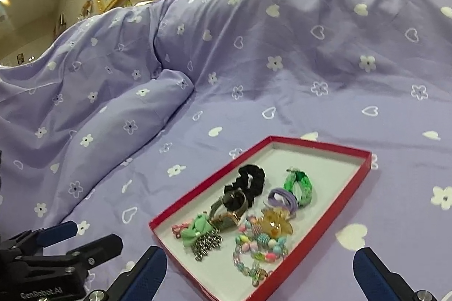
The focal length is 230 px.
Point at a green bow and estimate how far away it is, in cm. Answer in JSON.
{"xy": [201, 226], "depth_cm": 28.2}
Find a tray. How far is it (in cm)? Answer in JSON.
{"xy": [336, 170], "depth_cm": 34.0}
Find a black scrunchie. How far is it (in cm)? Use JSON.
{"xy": [252, 188], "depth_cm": 33.9}
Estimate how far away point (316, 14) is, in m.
0.43
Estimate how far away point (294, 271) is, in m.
0.21
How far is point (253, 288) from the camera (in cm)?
21.3
